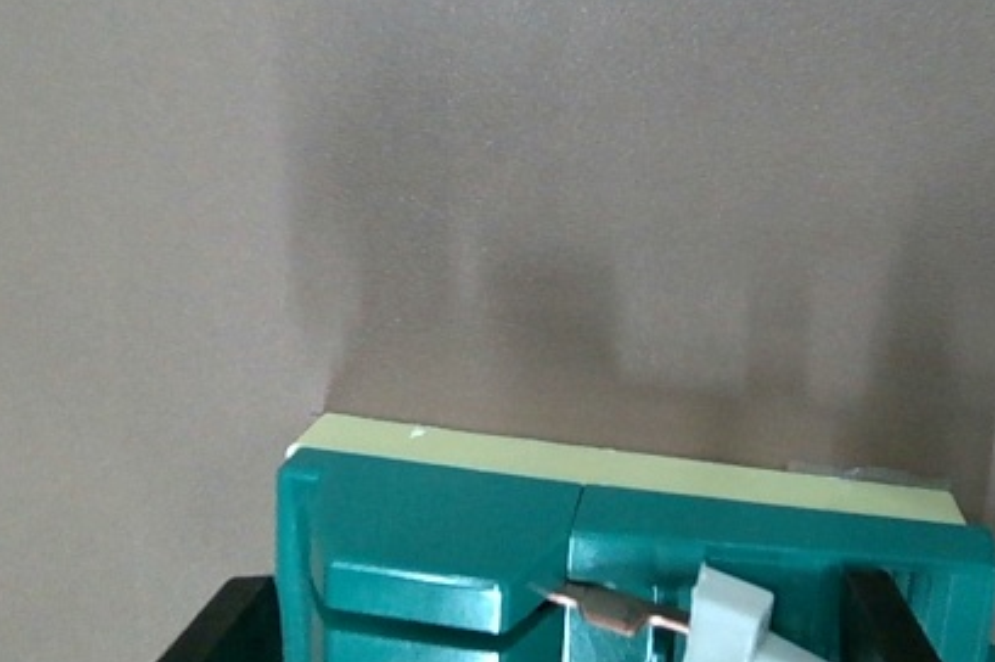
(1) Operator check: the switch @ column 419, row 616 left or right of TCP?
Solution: left
